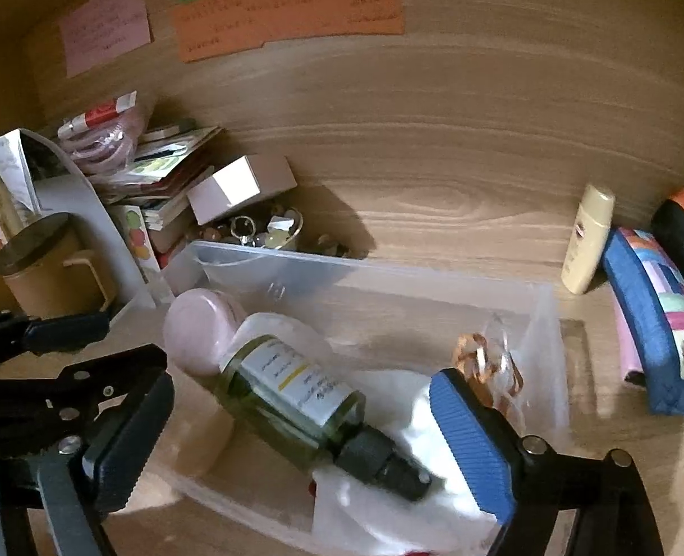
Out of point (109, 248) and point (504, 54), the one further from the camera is point (109, 248).
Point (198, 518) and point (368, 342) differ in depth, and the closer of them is point (198, 518).
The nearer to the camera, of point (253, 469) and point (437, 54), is point (253, 469).
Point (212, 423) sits 15.9 cm from the camera.
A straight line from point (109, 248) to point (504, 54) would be 37.8 cm long.
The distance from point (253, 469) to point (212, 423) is 4.8 cm.
